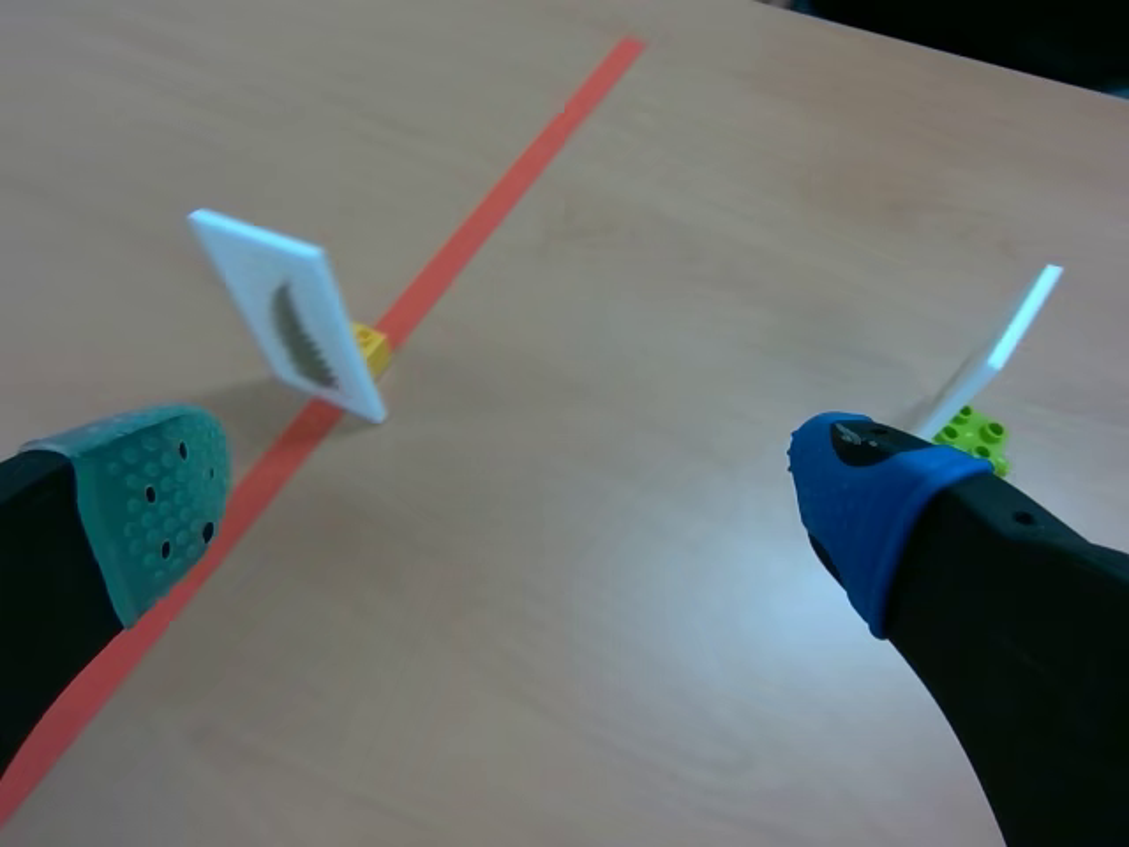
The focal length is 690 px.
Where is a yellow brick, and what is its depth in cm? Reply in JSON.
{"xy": [381, 353], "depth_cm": 36.4}
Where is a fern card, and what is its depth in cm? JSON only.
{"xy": [276, 274], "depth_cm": 27.9}
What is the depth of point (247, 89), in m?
0.497
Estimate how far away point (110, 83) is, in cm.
49.9
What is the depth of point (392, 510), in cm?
32.9
